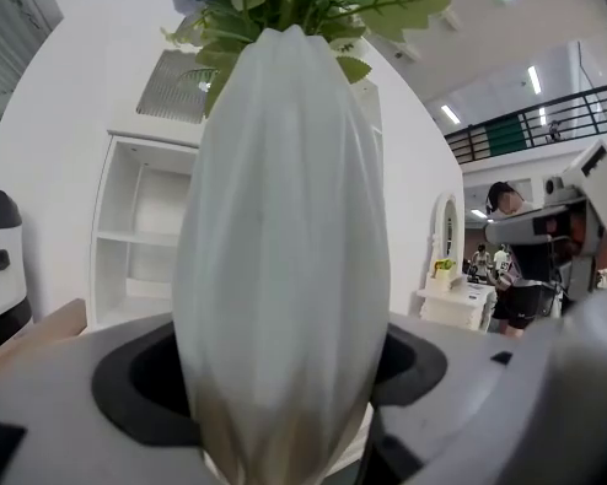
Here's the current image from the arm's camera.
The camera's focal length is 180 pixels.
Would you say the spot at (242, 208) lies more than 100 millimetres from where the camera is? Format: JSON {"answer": false}
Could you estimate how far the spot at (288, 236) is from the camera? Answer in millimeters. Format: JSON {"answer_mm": 69}
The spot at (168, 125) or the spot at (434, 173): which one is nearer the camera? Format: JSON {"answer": "spot at (168, 125)"}
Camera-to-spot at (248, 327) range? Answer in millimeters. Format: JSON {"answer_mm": 70}
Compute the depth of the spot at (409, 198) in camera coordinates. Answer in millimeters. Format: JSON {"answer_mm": 1205}
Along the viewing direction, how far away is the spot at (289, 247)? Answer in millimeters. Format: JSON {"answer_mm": 69}
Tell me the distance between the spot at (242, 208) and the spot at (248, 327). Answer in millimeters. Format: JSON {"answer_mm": 48}
